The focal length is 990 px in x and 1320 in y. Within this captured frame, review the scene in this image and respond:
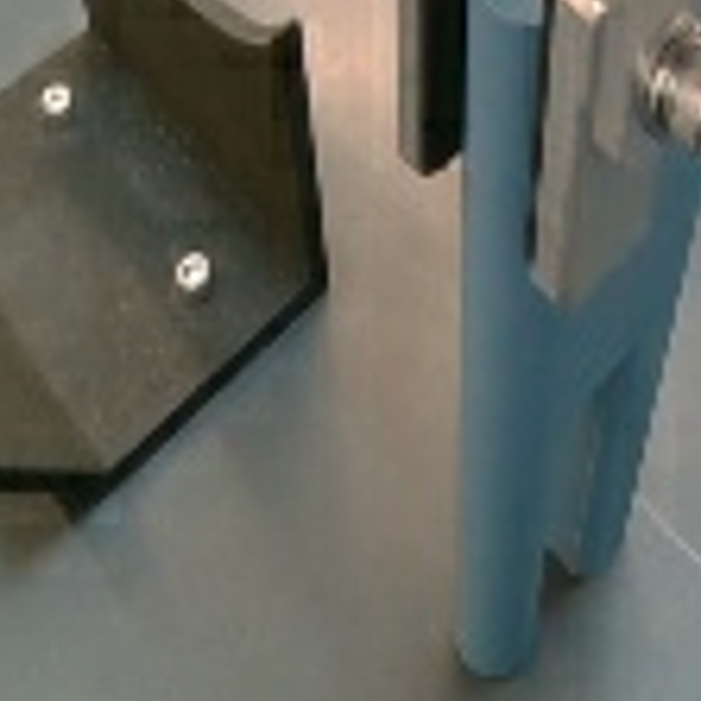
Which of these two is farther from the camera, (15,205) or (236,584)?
(15,205)

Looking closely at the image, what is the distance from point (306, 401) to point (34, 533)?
0.076m

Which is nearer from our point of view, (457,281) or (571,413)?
(571,413)

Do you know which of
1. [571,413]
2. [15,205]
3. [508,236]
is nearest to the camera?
[508,236]

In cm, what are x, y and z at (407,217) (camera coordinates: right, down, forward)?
(1.8, -3.1, 31.1)

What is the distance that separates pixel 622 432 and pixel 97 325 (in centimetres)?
15.2

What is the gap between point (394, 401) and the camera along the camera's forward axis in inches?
11.03

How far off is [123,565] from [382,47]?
0.537ft

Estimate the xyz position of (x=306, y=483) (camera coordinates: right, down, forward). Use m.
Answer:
(-0.011, 0.027, 0.270)

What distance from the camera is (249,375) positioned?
28.8 cm

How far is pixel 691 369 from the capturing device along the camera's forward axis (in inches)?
10.90

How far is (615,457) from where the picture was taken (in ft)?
0.739

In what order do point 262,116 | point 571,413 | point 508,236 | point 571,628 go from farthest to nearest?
point 262,116, point 571,628, point 571,413, point 508,236

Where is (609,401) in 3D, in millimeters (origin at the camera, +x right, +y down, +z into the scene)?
(57, 8, 212)

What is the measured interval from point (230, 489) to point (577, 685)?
0.100 metres

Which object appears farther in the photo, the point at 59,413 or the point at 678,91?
the point at 59,413

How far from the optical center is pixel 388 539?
0.854 feet

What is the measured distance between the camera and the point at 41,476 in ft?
0.826

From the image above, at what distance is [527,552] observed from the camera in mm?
209

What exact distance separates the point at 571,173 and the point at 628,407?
99mm

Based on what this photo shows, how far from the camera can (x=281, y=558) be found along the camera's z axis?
260mm

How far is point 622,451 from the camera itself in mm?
226

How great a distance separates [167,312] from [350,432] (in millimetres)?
60
